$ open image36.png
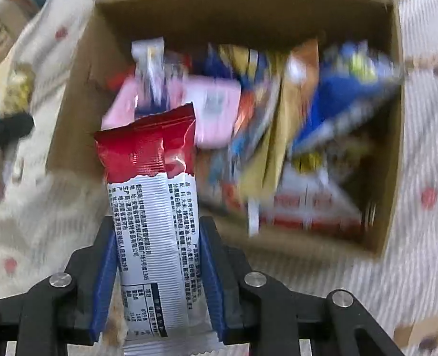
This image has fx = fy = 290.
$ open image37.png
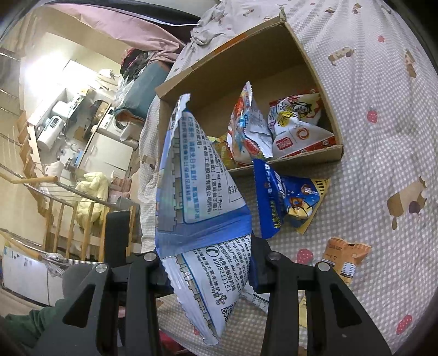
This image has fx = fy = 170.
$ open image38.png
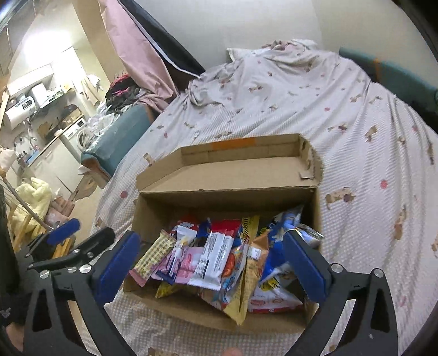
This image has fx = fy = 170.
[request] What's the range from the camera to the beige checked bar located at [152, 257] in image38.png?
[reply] 23.1 centimeters
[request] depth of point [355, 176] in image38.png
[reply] 29.7 centimeters
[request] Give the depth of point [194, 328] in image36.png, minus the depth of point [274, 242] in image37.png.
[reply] -9.1 centimeters
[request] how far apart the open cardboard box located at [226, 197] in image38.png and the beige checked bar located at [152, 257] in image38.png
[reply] 14.6 centimeters
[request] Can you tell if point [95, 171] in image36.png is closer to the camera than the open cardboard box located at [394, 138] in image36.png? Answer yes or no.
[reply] no
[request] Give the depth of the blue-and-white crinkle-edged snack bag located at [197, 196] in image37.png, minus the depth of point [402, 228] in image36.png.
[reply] -14.7 centimeters
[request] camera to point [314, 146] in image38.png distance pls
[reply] 40.7 centimeters
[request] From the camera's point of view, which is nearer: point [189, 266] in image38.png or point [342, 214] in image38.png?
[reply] point [189, 266] in image38.png
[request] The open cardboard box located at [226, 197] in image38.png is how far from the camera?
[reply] 24.7 centimeters
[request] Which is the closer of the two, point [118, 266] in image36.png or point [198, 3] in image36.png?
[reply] point [118, 266] in image36.png
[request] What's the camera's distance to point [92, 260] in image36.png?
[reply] 8.6 centimeters
